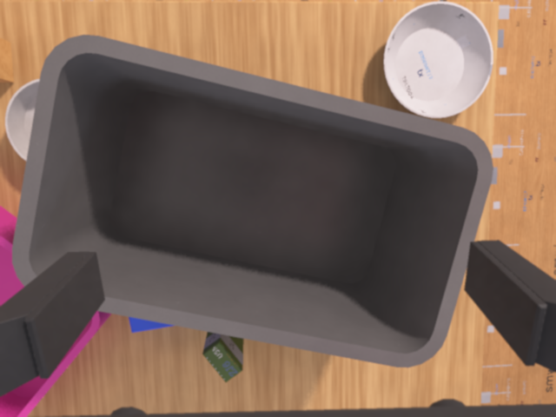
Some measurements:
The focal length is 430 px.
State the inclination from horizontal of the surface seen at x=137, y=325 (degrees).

0

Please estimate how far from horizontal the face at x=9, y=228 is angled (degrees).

90

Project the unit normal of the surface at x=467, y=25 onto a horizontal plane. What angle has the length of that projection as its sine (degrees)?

52

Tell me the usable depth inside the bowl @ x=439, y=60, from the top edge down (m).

0.017

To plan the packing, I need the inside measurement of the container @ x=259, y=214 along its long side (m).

0.223

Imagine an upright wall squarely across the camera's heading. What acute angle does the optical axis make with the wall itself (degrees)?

9

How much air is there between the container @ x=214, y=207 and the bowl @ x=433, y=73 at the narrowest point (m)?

0.024

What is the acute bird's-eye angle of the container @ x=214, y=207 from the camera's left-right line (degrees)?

13

